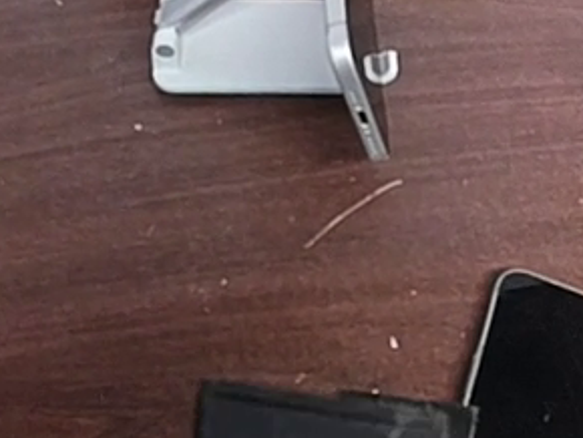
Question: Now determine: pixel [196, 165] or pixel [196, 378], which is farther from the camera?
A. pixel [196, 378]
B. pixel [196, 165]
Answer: B

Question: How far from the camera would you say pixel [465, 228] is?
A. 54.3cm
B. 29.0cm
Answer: B

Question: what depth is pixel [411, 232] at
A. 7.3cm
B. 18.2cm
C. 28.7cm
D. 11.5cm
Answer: C

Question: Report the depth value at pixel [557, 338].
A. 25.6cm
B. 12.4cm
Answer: A

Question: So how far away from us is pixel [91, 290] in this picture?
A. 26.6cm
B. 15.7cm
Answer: A

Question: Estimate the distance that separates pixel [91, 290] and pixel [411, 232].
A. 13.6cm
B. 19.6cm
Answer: A

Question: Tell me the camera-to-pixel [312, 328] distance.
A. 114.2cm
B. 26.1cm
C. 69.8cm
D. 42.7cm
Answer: B

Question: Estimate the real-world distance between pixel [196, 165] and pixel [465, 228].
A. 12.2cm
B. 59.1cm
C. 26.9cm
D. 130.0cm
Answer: A

